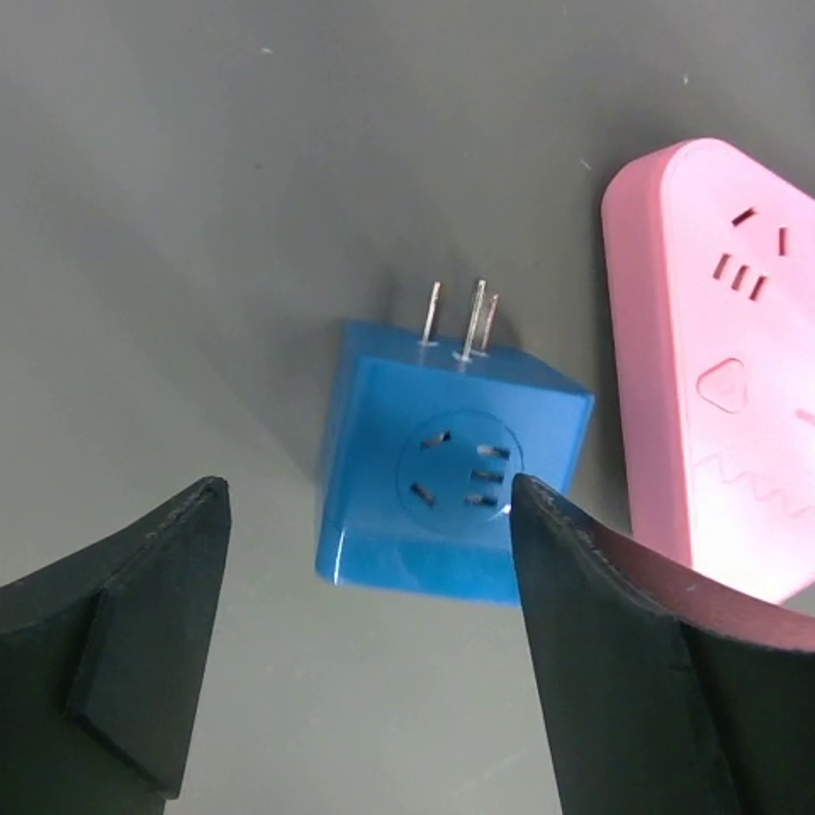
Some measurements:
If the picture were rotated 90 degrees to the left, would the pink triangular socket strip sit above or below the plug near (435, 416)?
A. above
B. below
A.
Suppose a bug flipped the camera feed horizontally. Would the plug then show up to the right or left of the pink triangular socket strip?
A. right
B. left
A.
